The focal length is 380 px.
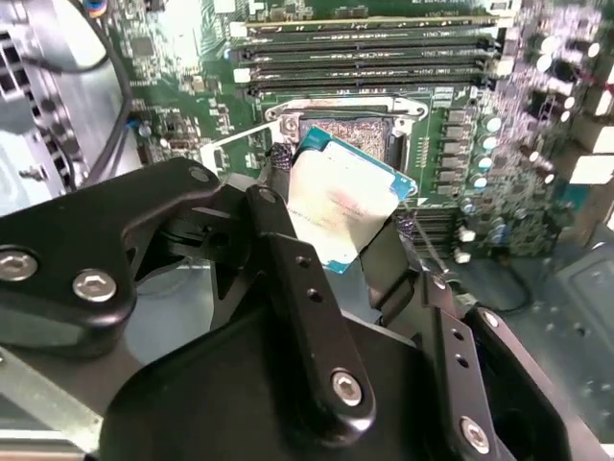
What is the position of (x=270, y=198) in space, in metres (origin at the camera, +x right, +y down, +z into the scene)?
(-0.010, -0.009, 0.109)

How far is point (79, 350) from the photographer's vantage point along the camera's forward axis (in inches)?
2.31

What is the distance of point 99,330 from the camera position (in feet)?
0.188

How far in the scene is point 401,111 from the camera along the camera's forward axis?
9.41 inches

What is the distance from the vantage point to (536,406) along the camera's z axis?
0.285ft

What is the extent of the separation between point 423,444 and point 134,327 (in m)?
0.241

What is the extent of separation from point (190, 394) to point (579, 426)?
0.085 meters

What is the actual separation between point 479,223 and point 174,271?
0.792 feet

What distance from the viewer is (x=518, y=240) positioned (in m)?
0.290

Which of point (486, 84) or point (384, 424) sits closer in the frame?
point (384, 424)

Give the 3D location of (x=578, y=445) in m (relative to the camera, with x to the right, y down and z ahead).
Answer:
(0.057, 0.045, 0.078)

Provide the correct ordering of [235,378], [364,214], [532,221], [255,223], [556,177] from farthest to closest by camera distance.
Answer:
[532,221], [556,177], [364,214], [255,223], [235,378]

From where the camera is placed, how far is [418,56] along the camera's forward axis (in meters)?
0.220

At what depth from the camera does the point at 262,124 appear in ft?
0.816

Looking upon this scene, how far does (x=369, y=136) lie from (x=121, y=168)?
18.7 cm

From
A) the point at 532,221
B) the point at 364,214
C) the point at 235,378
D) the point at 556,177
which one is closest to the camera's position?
the point at 235,378

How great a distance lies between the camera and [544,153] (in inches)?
9.85

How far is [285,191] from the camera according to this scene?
0.123 metres

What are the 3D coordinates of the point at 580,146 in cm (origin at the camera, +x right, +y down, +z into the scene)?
(16.8, -5.0, 22.9)

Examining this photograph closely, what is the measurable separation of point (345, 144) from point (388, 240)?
0.040 metres

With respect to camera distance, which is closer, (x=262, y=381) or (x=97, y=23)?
(x=262, y=381)

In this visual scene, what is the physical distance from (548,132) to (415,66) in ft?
0.324

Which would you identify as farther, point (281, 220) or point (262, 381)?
point (281, 220)
